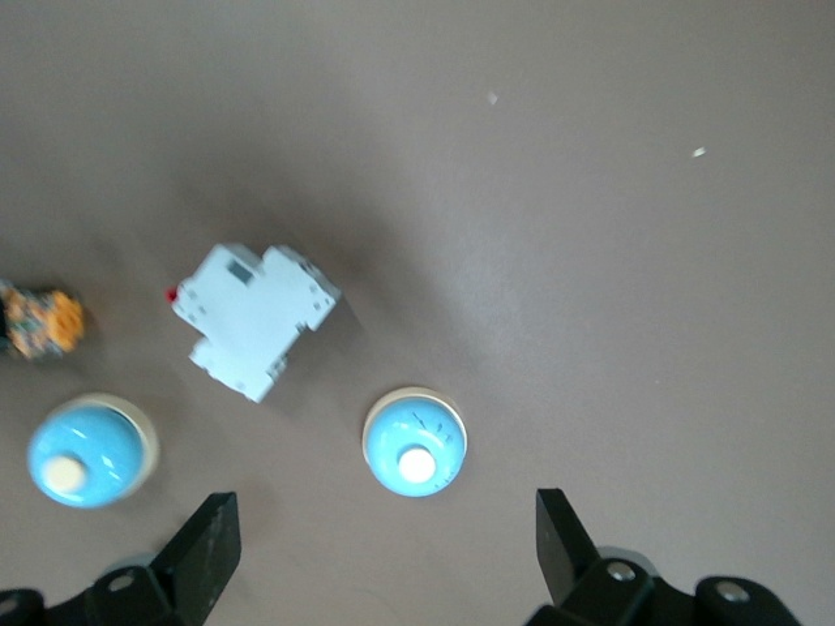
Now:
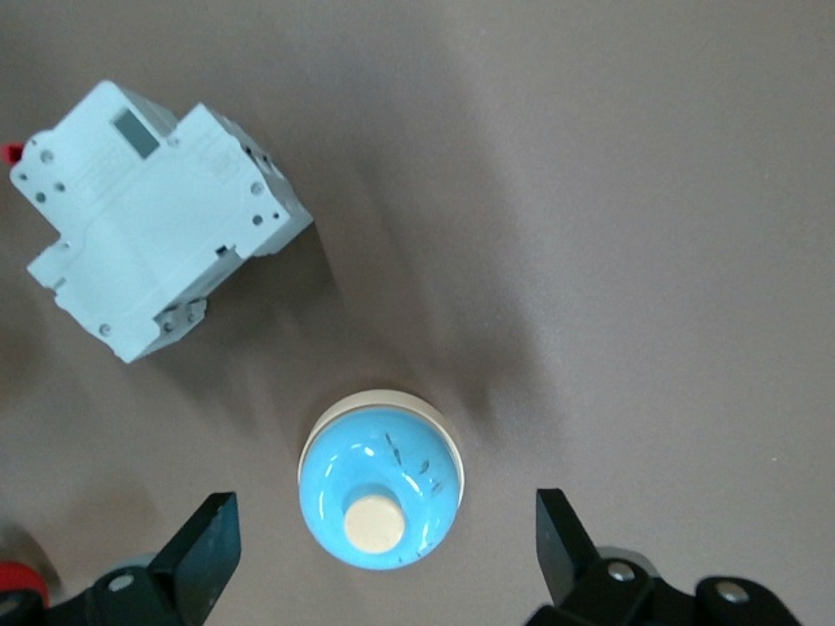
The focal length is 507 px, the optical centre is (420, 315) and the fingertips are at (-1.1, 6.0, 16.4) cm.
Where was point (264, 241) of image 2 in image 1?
[321, 317]
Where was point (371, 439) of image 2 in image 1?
[404, 418]
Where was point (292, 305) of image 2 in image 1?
[339, 345]
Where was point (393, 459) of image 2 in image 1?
[420, 426]
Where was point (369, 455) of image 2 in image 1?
[405, 427]
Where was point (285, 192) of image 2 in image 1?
[324, 282]
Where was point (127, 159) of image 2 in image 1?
[237, 288]
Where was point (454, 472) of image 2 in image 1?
[458, 427]
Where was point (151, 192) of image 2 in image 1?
[254, 303]
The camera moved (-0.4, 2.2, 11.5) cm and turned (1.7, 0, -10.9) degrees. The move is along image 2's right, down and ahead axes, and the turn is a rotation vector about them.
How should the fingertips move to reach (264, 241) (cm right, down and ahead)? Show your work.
In image 1: (321, 317)
Lens distortion: small
Corrected for the turn = (321, 317) rotated by (-1.7, 0, 10.9) degrees = (321, 313)
Shift in y = 313 - 241 = 72 px
Pixels from centre = 313 - 315 = -2 px
Depth = (focal length * move down - pixels from centre * move ahead) / shift = (507 * 2.2 - (-2) * 11.5) / 72 = (1115.4 - (-23)) / 72 = 1138.4 / 72 = 15.8 cm
Right of the camera = (x - centre x) * depth / focal length = (264 - 420) * 15.8 / 507 = -4.9 cm
Down from the camera = (y - centre y) * depth / focal length = (241 - 315) * 15.8 / 507 = -2.3 cm
Offset = (right, down, depth) - fingertips = (-4.9, -2.3, 15.8) - (-1.1, 6.0, 16.4) = (-3.8, -8.3, -0.6) cm
Would the fingertips close on that exact spot? no
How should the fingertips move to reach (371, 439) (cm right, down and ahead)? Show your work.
In image 1: (404, 418)
Lens distortion: small, but the parallax is too slight for a reliable depth
Depth by eye ≈ 17.1 cm
Right of the camera = (x - centre x) * depth / focal length = (371 - 420) * 17.1 / 507 = -1.7 cm
Down from the camera = (y - centre y) * depth / focal length = (439 - 315) * 17.1 / 507 = 4.2 cm
Offset = (right, down, depth) - fingertips = (-1.7, 4.2, 17.1) - (-1.1, 6.0, 16.4) = (-0.6, -1.8, 0.7) cm
Would the fingertips close on that exact spot? maybe
